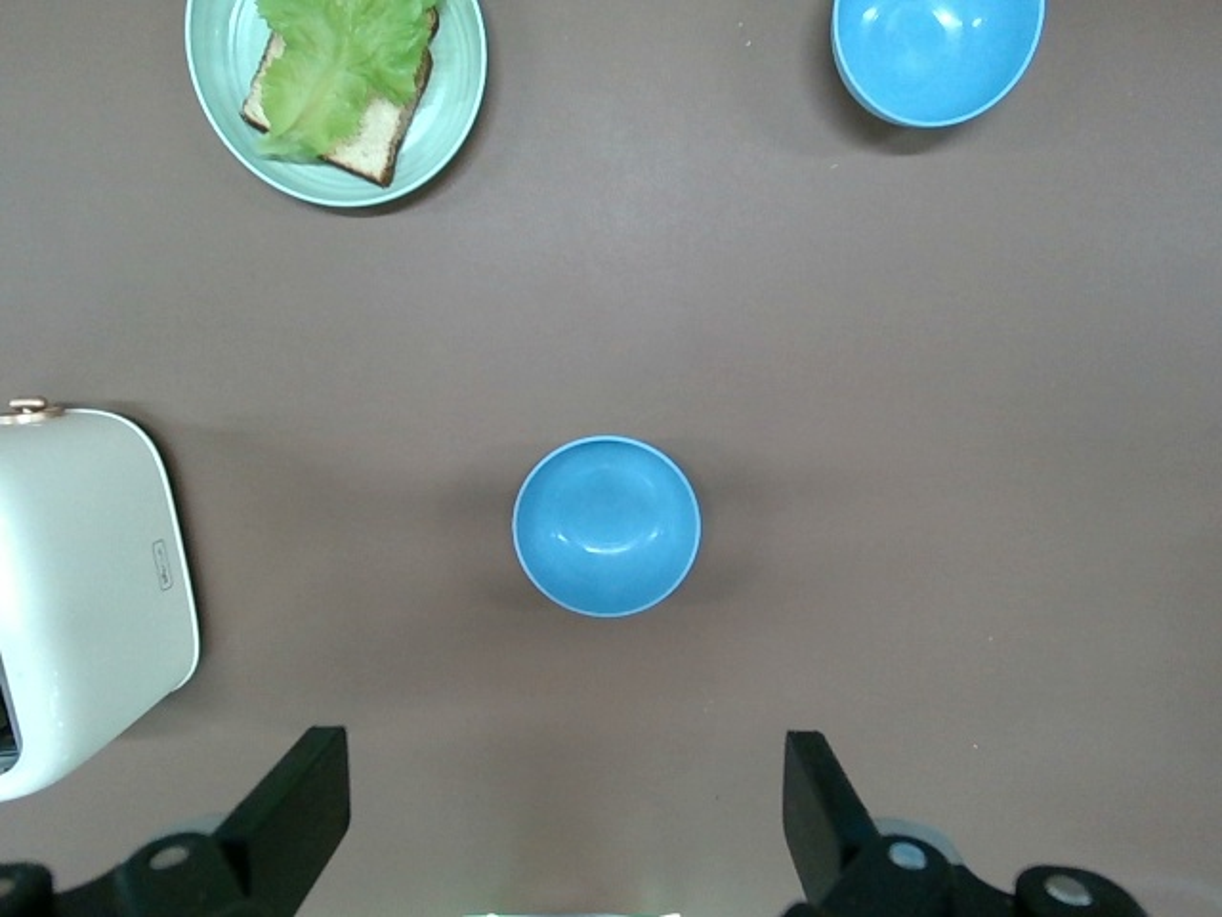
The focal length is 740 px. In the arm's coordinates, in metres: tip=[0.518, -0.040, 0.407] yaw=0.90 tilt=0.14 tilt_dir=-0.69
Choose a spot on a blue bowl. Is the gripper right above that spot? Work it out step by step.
Blue bowl: pixel (604, 511)
Spot straight below the gripper: (603, 423)
Offset right in the image: about -0.002 m
Offset up in the image: about -0.067 m
Image right, in the arm's axes = (cos(yaw), sin(yaw)) = (cos(0.90), sin(0.90)) = (0.622, 0.783)
Image up, in the arm's axes = (-sin(yaw), cos(yaw)) = (-0.783, 0.622)
Move = offset right * image right + offset up * image up = -0.002 * (0.622, 0.783) + (-0.067) * (-0.783, 0.622) = (0.051, -0.043) m
Target = tip + move = (0.518, -0.040) + (0.051, -0.043) = (0.569, -0.083) m
Length of the move = sqrt(0.051^2 + (-0.043)^2) = 0.067 m
Lined up (within 0.02 m)? 0.067 >= 0.02, so no
